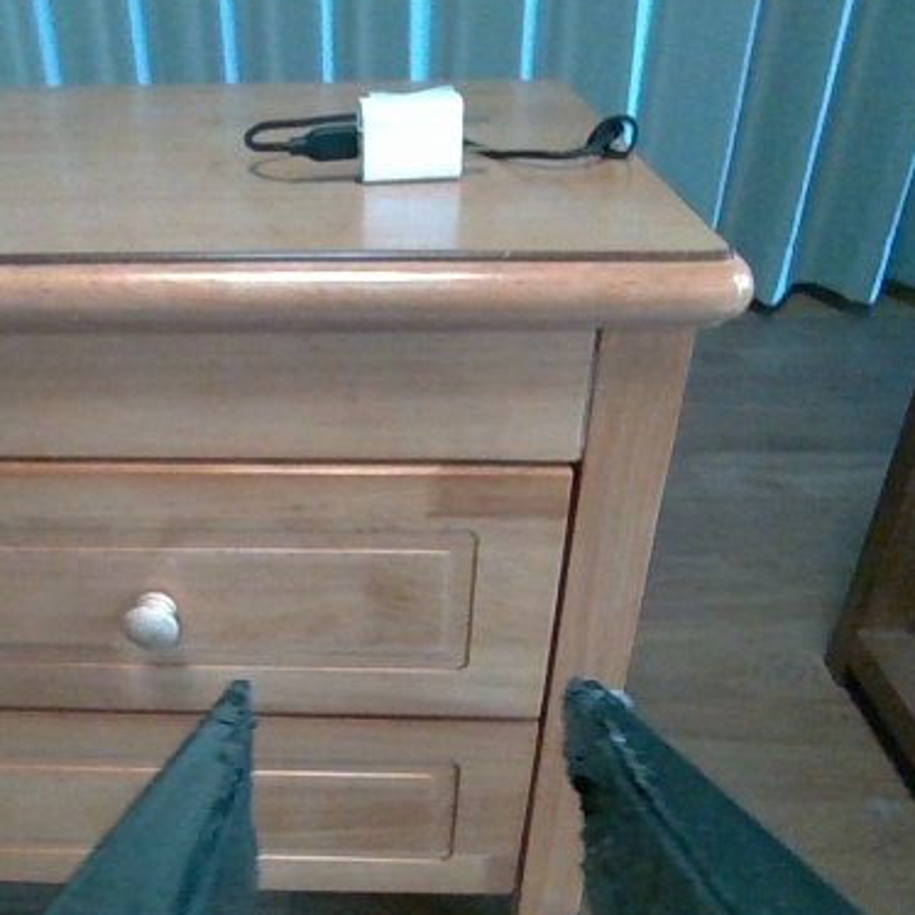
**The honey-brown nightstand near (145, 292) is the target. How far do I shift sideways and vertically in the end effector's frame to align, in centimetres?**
7.2 cm left, 4.9 cm down

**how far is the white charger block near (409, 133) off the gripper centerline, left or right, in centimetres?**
3.4 cm right

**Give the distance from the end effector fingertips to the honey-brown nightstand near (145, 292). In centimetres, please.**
28.8 cm

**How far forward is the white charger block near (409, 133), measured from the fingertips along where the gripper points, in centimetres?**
38.6 cm

